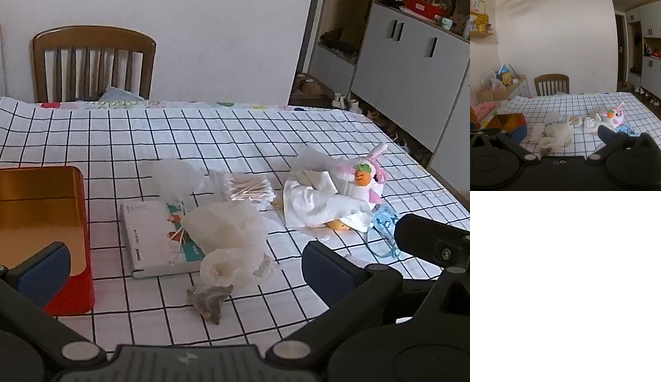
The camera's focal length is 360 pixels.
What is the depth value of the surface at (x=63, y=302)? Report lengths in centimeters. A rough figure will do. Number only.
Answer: 31
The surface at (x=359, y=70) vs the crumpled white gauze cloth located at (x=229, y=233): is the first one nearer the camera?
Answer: No.
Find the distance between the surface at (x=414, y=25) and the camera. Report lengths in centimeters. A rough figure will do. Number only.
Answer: 213
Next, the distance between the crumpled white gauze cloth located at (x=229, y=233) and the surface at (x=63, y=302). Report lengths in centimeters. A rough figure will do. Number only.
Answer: 19
